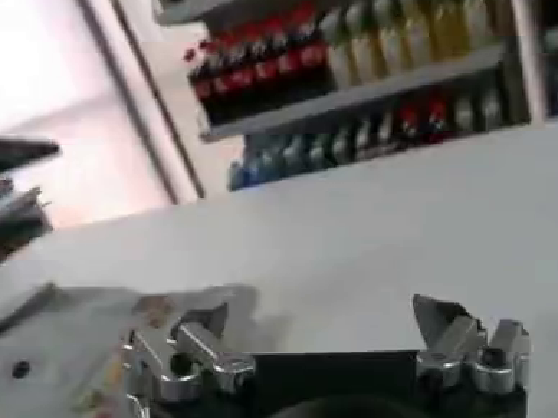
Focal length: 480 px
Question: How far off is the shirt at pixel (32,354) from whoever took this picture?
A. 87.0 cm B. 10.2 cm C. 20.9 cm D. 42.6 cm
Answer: D. 42.6 cm

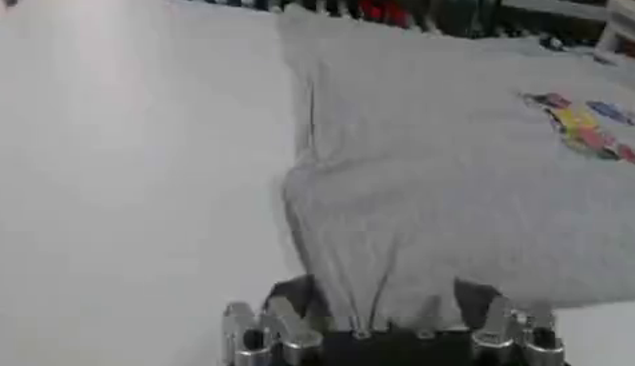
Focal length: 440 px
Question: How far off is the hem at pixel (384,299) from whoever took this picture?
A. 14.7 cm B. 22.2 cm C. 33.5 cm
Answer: B. 22.2 cm

